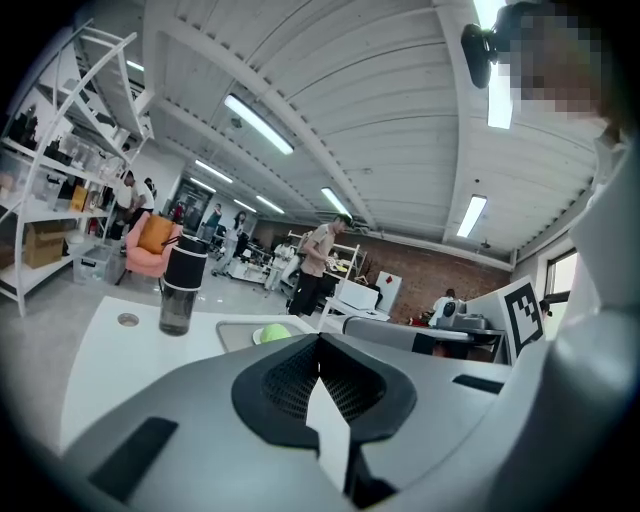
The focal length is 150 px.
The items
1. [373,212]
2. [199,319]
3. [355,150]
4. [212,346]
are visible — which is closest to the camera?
[212,346]

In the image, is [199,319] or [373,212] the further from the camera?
[373,212]

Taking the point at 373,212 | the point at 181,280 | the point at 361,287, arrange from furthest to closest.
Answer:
the point at 373,212
the point at 361,287
the point at 181,280

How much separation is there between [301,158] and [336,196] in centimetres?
104.6

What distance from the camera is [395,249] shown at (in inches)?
153.71

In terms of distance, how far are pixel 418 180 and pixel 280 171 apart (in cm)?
305.5

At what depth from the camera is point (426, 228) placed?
3302mm

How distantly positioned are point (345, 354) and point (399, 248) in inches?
172.06

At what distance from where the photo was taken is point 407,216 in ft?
10.569

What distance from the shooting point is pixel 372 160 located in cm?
208.9

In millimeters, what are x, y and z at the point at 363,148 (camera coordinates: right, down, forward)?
(671, -1614, 1926)

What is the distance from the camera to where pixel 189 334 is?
306 mm

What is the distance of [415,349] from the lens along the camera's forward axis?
9.8 cm

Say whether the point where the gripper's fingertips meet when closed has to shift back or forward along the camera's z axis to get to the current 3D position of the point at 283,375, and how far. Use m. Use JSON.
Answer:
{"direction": "back", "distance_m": 0.038}

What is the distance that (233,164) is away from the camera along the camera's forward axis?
3635 millimetres

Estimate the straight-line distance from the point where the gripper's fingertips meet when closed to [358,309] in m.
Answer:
1.615

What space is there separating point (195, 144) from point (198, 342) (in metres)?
5.020

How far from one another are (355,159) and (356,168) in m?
0.224

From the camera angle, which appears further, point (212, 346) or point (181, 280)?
point (212, 346)

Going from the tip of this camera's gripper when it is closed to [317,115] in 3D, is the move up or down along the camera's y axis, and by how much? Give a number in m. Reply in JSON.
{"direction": "up", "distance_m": 1.952}

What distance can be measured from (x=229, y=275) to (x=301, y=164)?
10.221 ft

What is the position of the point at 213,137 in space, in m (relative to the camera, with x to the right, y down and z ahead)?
(-2.240, -2.556, 2.346)

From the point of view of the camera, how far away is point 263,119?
1.520 m

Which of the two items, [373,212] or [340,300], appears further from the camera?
[373,212]

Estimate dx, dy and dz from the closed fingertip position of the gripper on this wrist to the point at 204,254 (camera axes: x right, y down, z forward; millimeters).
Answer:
(-279, -59, 202)

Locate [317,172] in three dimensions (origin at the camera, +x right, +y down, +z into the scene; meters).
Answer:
(-0.019, -1.800, 2.987)

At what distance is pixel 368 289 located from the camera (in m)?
1.559
